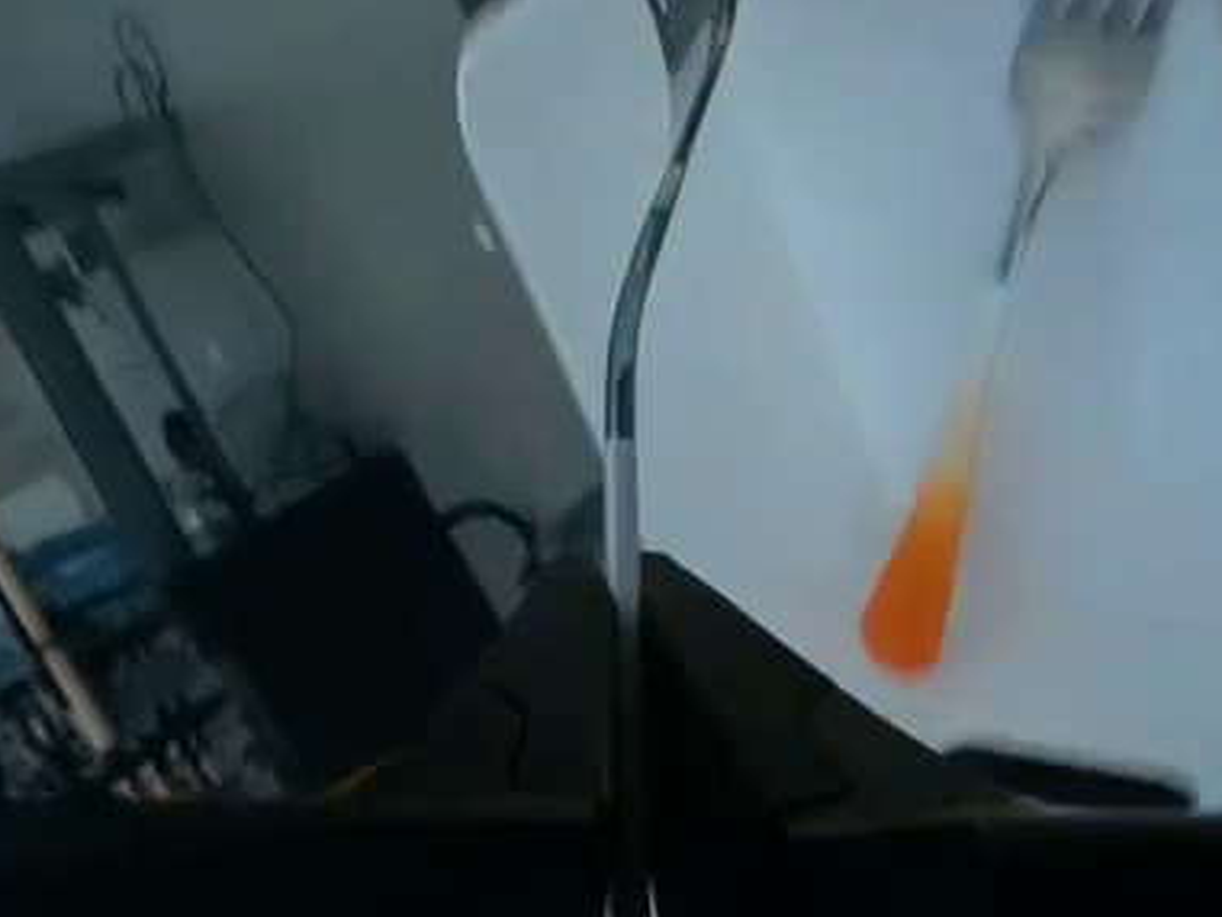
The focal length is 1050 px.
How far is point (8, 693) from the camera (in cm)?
251.6
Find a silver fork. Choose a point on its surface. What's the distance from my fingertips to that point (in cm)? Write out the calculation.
Where the fingertips would meet: at (633, 611), depth ≈ 11.0 cm
Silver fork: at (1098, 11), depth ≈ 19.9 cm
Ahead = object depth − fingertip depth = 19.9 − 11.0 = 8.9 cm
Right of the fingertips ≈ 9.8 cm
Down from the fingertips ≈ -10.0 cm
Straight-line distance = √(ahead² + right² + down²) = √(8.9² + 9.8² + (-10.0)²) = 16.6 cm
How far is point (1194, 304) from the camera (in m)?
0.212
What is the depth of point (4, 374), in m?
2.571
